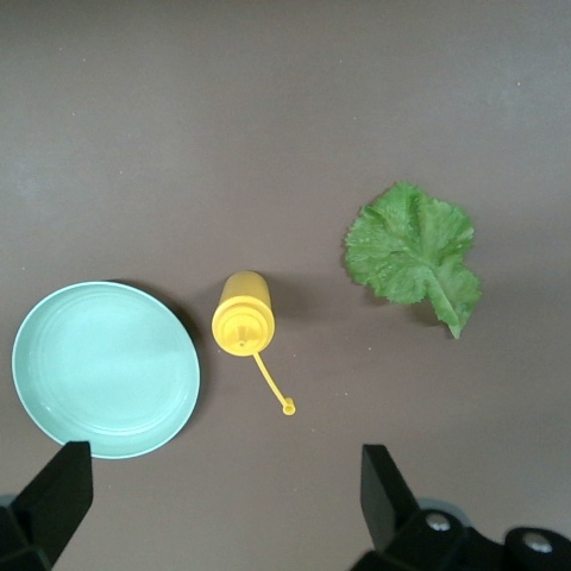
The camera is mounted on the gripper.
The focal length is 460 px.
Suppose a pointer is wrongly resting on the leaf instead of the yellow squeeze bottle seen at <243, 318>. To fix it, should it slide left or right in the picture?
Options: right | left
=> left
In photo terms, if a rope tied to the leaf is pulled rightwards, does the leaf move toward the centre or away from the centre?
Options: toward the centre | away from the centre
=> away from the centre
